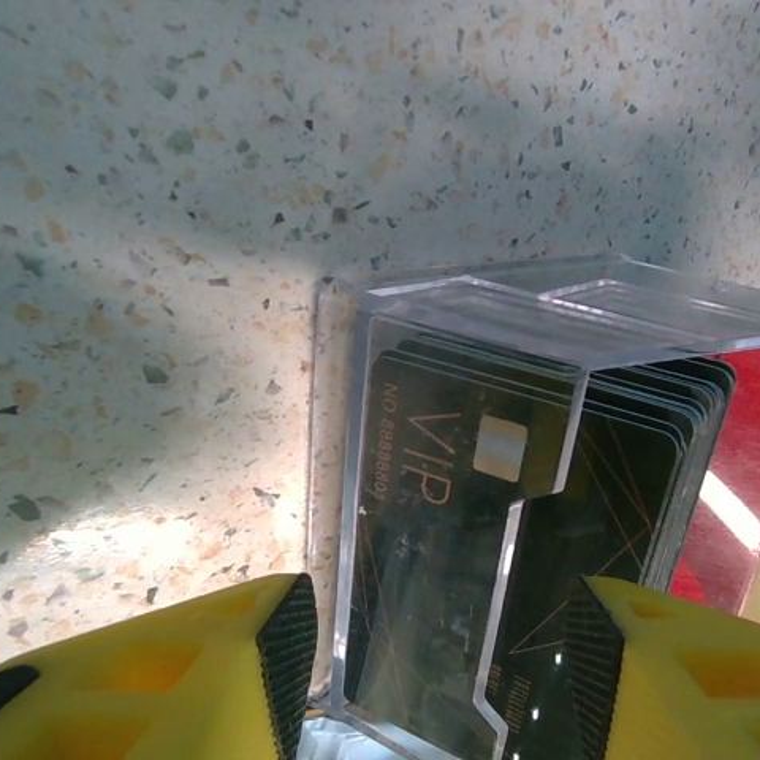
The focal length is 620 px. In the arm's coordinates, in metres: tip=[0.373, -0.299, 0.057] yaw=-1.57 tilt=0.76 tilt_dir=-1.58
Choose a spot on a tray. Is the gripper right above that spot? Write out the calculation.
Tray: pixel (591, 317)
Where the gripper would land: (289, 479)
Gap right in the picture ≈ 0.051 m
Gap up in the picture ≈ 0.029 m
Picture right, in the arm's axes = (cos(yaw), sin(yaw)) = (cos(-1.57), sin(-1.57)) = (0.001, -1.000)
Picture up, in the arm's axes = (-sin(yaw), cos(yaw)) = (1.000, 0.001)
Move = gap right × picture right + gap up × picture up = 0.051 × (0.001, -1.000) + 0.029 × (1.000, 0.001) = (0.029, -0.051) m
Goal = tip + move = (0.373, -0.299) + (0.029, -0.051) = (0.402, -0.350) m
Distance to move = √(0.029² + (-0.051)²) = 0.059 m
Lined up (within 0.02 m)? 0.059 ≥ 0.02, so no
